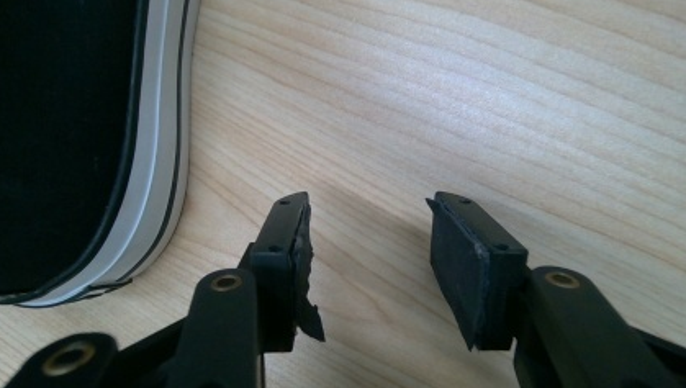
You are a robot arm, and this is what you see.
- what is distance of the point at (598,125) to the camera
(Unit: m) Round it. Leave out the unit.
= 0.12
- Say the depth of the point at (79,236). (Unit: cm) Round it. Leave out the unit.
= 9
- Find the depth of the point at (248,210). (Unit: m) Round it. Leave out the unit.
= 0.13
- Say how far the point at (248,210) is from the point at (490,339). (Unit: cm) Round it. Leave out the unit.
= 9
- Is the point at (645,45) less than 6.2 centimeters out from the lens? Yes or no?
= no
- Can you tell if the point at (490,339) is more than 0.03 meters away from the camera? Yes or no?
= yes
